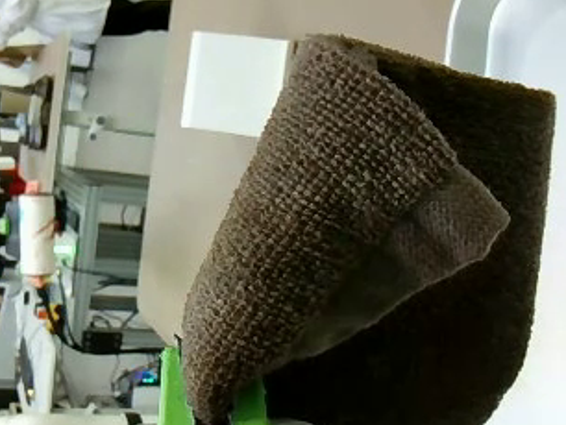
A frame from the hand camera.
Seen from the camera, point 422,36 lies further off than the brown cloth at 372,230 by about 404mm.
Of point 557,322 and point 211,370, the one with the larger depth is point 557,322.
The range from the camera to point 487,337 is 157mm.
